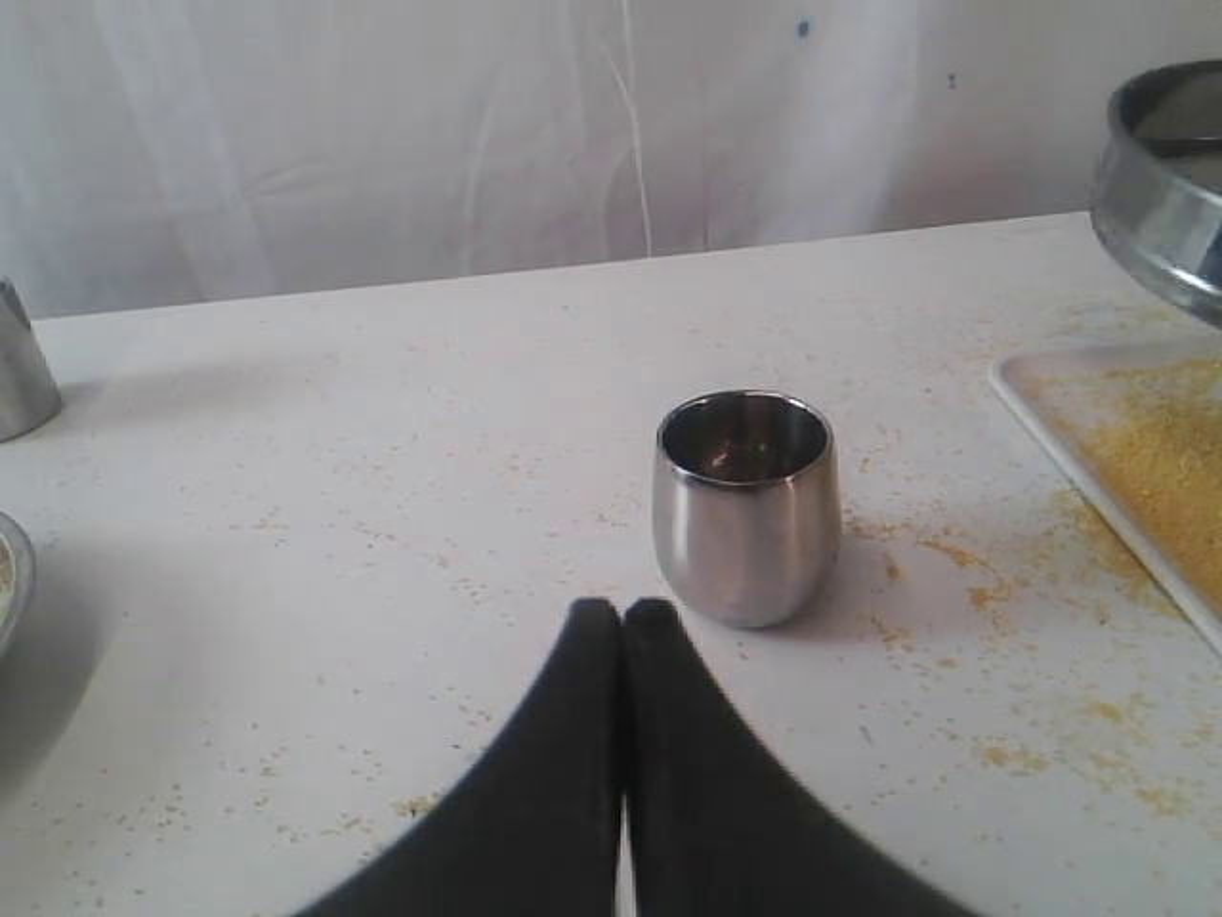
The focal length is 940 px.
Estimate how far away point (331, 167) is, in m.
0.759
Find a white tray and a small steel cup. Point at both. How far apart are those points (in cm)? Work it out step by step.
White tray: pixel (1054, 392), depth ≈ 51.0 cm
Small steel cup: pixel (745, 467), depth ≈ 39.2 cm
Offset across the image ≈ 18.6 cm
Depth offset = 51.0 - 39.2 = 11.8 cm
Straight-line distance = √(offset across the image² + depth offset²) = √(18.6² + 11.8²) = 22.0 cm
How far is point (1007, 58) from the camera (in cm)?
72.0
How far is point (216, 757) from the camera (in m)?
0.335
